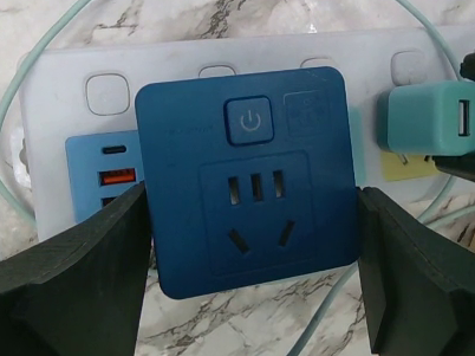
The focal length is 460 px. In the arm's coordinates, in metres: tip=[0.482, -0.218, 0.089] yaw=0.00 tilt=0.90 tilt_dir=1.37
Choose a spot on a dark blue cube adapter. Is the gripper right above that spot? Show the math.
Dark blue cube adapter: pixel (249, 180)
Spot straight below the gripper: (259, 198)
Error right in the picture ~ -0.007 m
Error up in the picture ~ 0.007 m
Picture right, in the arm's axes = (cos(yaw), sin(yaw)) = (cos(0.00), sin(0.00)) = (1.000, 0.000)
Picture up, in the arm's axes = (-sin(yaw), cos(yaw)) = (0.000, 1.000)
Move = error right * picture right + error up * picture up = -0.007 * (1.000, 0.000) + 0.007 * (0.000, 1.000) = (-0.007, 0.007) m
Target = tip + move = (0.482, -0.218) + (-0.007, 0.007) = (0.475, -0.211) m
Length of the move = sqrt((-0.007)**2 + 0.007**2) = 0.010 m
Lined up (within 0.02 m)? 0.010 < 0.02, so yes
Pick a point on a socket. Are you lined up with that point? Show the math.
Socket: pixel (182, 53)
Spot straight below the gripper: (259, 198)
Error right in the picture ~ -0.022 m
Error up in the picture ~ 0.052 m
Picture right, in the arm's axes = (cos(yaw), sin(yaw)) = (cos(0.00), sin(0.00)) = (1.000, 0.000)
Picture up, in the arm's axes = (-sin(yaw), cos(yaw)) = (0.000, 1.000)
Move = error right * picture right + error up * picture up = -0.022 * (1.000, 0.000) + 0.052 * (0.000, 1.000) = (-0.022, 0.052) m
Target = tip + move = (0.482, -0.218) + (-0.022, 0.052) = (0.460, -0.166) m
Length of the move = sqrt((-0.022)**2 + 0.052**2) = 0.056 m
Lined up (within 0.02 m)? 0.056 >= 0.02, so no
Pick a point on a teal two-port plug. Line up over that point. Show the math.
Teal two-port plug: pixel (451, 122)
Spot straight below the gripper: (259, 198)
Error right in the picture ~ 0.065 m
Error up in the picture ~ 0.025 m
Picture right, in the arm's axes = (cos(yaw), sin(yaw)) = (cos(0.00), sin(0.00)) = (1.000, 0.000)
Picture up, in the arm's axes = (-sin(yaw), cos(yaw)) = (0.000, 1.000)
Move = error right * picture right + error up * picture up = 0.065 * (1.000, 0.000) + 0.025 * (0.000, 1.000) = (0.065, 0.025) m
Target = tip + move = (0.482, -0.218) + (0.065, 0.025) = (0.547, -0.193) m
Length of the move = sqrt(0.065**2 + 0.025**2) = 0.070 m
Lined up before moving (within 0.02 m)? 0.070 >= 0.02, so no
